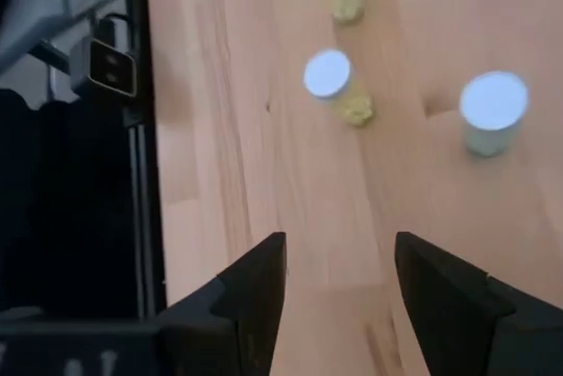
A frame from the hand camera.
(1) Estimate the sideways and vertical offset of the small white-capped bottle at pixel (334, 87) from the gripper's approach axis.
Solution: Left by 0.2 centimetres and up by 4.4 centimetres
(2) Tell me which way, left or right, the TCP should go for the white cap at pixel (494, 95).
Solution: Right
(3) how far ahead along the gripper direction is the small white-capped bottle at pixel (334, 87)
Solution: 8.0 centimetres
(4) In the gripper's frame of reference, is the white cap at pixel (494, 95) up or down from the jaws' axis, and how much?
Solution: Up by 4.3 centimetres
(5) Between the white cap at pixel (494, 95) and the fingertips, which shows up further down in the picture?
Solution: The fingertips
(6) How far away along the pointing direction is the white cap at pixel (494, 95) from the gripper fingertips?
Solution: 4.5 centimetres
